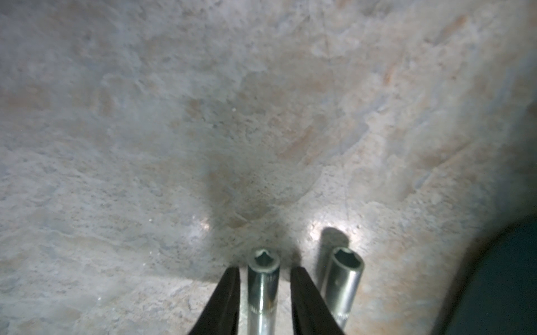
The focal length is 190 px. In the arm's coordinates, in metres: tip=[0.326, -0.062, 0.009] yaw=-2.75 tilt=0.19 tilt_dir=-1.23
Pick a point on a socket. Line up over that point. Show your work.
Socket: at (263, 292)
Going straight down, the gripper lands at: (265, 276)
Offset right in the image ≈ -0.001 m
Offset up in the image ≈ 0.003 m
Image right, in the arm's axes = (cos(yaw), sin(yaw)) = (cos(-2.75), sin(-2.75)) = (-0.924, -0.382)
Image up, in the arm's axes = (-sin(yaw), cos(yaw)) = (0.382, -0.924)
Move = offset right × image right + offset up × image up = -0.001 × (-0.924, -0.382) + 0.003 × (0.382, -0.924) = (0.002, -0.002) m
Target = tip + move = (0.326, -0.062) + (0.002, -0.002) = (0.328, -0.064) m
Distance to move = √(0.002² + (-0.002)²) = 0.003 m
Lined up before the move (within 0.02 m)? 0.003 < 0.02, so yes
